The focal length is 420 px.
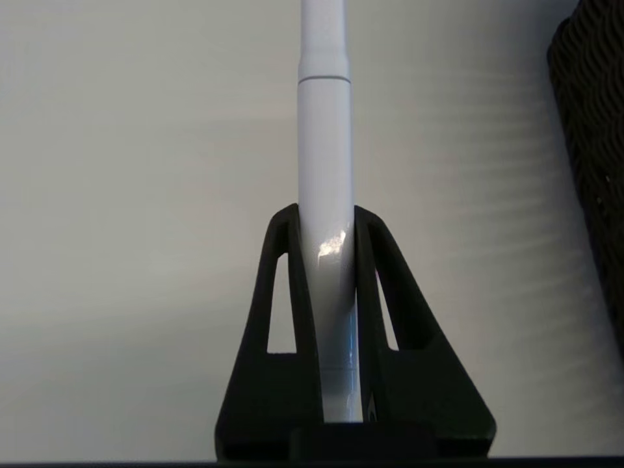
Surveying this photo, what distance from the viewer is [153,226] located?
20.3 cm

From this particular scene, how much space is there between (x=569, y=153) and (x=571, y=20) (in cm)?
7.1

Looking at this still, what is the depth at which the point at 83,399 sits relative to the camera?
18.1cm

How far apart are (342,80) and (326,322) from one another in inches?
2.64

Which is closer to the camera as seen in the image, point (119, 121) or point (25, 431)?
point (25, 431)

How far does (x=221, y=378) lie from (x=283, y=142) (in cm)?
12.3

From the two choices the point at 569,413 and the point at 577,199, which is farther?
the point at 577,199

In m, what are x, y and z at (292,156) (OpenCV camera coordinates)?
(-0.011, -0.041, 0.222)

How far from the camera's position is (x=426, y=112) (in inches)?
9.52

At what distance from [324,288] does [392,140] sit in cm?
14.6

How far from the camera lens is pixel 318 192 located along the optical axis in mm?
114

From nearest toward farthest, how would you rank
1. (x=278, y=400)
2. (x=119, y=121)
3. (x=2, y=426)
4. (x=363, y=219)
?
1. (x=278, y=400)
2. (x=363, y=219)
3. (x=2, y=426)
4. (x=119, y=121)

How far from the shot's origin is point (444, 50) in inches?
9.96

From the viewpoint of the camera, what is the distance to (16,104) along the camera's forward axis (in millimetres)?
204

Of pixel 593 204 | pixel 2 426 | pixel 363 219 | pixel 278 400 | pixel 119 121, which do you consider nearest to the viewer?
pixel 278 400

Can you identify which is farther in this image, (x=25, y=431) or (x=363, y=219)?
(x=25, y=431)

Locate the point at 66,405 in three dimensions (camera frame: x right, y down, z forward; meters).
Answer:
(-0.109, 0.076, 0.180)

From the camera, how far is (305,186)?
116 mm

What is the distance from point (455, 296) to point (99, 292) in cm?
17.7

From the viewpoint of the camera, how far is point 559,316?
0.750 ft

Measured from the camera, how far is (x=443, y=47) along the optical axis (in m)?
0.25

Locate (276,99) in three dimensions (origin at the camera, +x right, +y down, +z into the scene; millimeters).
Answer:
(-20, -73, 228)

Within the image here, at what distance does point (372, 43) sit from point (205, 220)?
14.2 centimetres
